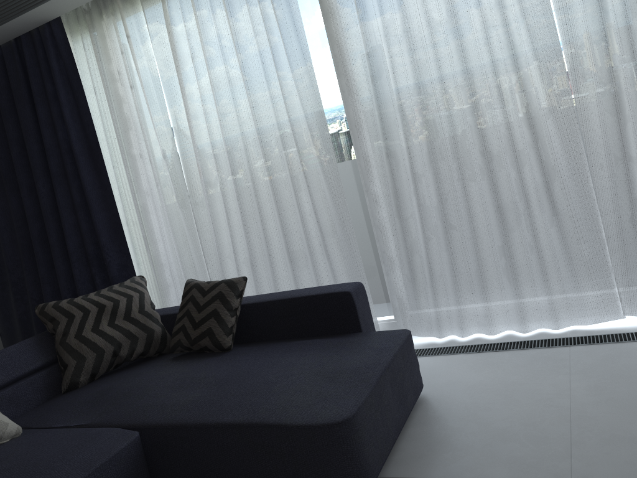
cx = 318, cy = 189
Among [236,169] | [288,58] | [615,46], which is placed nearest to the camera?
[615,46]

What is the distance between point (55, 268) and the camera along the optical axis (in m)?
4.29

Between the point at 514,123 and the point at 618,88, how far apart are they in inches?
18.9

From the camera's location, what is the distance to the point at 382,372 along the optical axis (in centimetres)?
206

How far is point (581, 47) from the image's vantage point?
2.61 meters

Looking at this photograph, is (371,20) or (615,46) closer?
(615,46)

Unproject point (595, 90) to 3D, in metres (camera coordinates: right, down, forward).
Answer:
(1.33, -0.48, 2.63)

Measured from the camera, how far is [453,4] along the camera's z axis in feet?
9.08

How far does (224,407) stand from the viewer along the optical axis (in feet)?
6.69

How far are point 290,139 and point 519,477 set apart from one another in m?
2.20

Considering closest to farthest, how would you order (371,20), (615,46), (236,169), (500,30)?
(615,46)
(500,30)
(371,20)
(236,169)

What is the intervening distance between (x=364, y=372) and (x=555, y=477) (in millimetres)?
708

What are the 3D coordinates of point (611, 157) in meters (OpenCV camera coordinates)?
(1.40, -0.16, 2.63)

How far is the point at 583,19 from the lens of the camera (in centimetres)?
262

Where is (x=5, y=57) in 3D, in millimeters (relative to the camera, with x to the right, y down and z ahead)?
(-2348, -992, 4119)

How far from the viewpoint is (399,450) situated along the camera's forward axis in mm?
2049

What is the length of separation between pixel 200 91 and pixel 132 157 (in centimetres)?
75

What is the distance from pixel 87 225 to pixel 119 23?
4.81 feet

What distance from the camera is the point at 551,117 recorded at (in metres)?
2.69

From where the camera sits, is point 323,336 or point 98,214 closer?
point 323,336

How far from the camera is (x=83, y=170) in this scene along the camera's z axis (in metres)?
3.96

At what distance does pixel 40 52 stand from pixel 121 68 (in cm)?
70

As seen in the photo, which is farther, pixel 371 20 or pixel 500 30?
pixel 371 20
